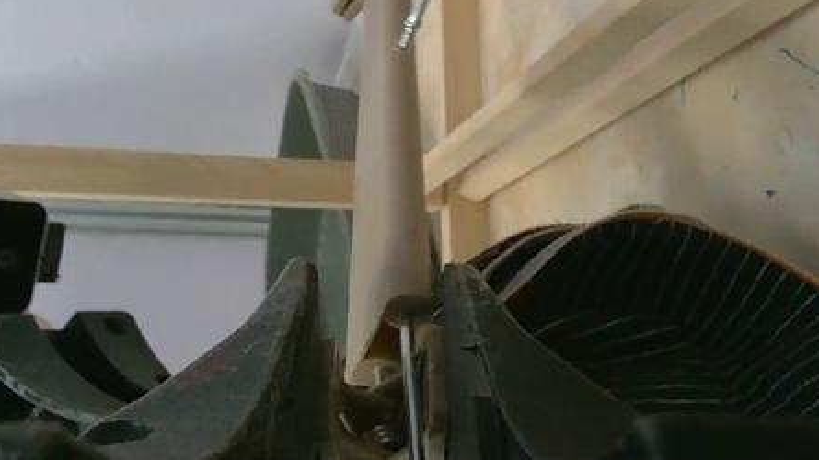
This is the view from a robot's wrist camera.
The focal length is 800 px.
Query: How far in the gripper's pointing direction does the striped fabric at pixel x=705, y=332 lie beyond the fingertips?
Result: Roughly 10 millimeters.
Query: Sighting down the gripper, is the striped fabric within 34 millimeters of that line? Reply YES or NO.
Result: NO.
